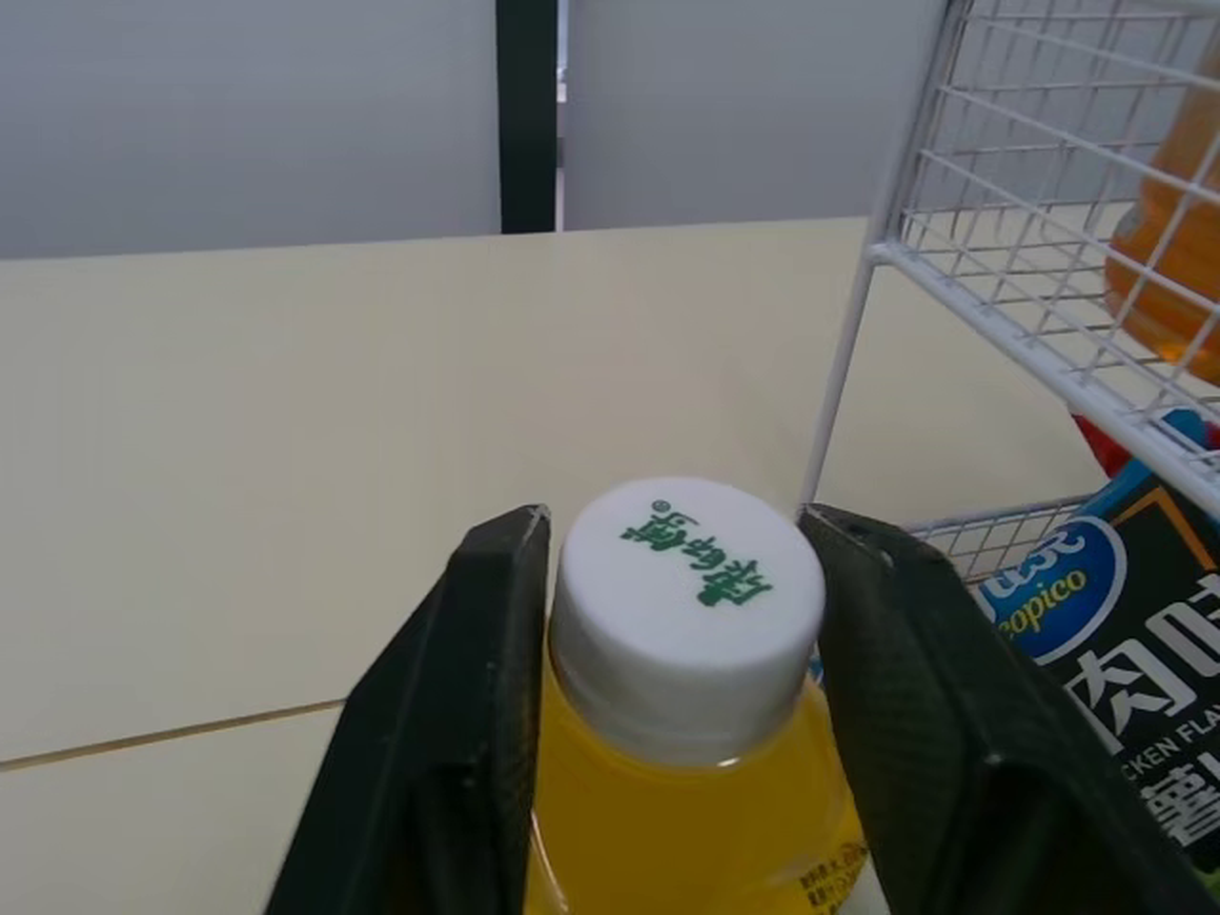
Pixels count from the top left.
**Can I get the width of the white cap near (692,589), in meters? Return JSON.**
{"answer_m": 0.027}

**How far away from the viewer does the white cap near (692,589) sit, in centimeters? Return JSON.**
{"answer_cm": 7.7}

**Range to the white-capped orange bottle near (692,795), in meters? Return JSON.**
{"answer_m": 0.084}

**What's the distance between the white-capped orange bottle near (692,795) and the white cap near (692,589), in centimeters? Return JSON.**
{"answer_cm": 2.5}

